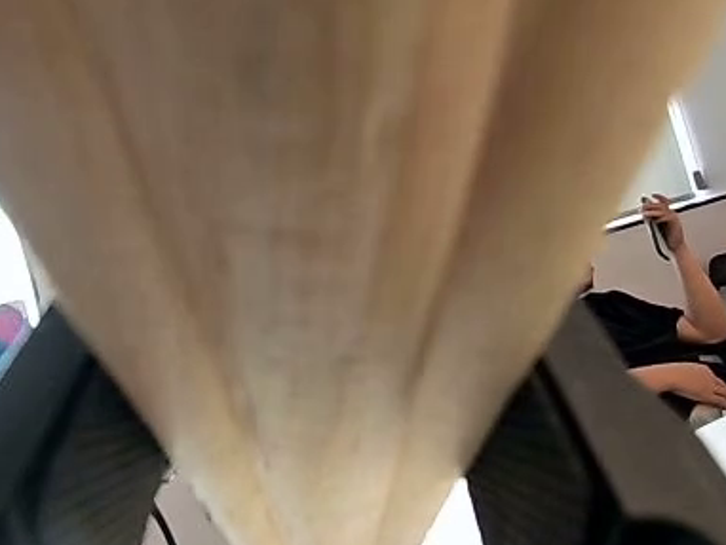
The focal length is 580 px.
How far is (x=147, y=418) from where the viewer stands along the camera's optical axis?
7.1cm

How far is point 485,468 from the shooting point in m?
0.076

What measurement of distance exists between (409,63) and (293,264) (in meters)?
0.021

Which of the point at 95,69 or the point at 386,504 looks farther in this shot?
the point at 386,504

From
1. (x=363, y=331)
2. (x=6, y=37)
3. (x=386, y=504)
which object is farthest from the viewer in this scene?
(x=386, y=504)

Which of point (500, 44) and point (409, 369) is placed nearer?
point (500, 44)

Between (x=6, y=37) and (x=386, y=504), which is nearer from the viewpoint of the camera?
(x=6, y=37)

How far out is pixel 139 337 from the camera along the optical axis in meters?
0.062

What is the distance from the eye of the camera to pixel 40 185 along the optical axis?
49mm

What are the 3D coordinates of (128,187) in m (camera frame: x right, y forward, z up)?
(-0.021, 0.050, 0.008)

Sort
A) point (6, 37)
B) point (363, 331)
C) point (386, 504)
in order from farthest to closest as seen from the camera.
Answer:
point (386, 504), point (363, 331), point (6, 37)

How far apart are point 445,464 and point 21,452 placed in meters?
0.052

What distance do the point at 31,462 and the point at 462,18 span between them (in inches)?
2.23

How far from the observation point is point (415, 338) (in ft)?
0.206

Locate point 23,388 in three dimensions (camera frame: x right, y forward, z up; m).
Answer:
(-0.037, 0.060, -0.013)

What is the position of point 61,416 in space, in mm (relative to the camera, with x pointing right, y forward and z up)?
(-32, 59, -15)

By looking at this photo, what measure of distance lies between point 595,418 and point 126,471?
54 millimetres

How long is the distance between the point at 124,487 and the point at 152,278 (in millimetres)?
30

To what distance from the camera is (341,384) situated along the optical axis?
6.6 cm

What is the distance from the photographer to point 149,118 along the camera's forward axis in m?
0.046

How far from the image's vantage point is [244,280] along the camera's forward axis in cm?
5.7

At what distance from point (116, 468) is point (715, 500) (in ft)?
0.204

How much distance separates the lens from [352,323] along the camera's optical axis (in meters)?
0.061
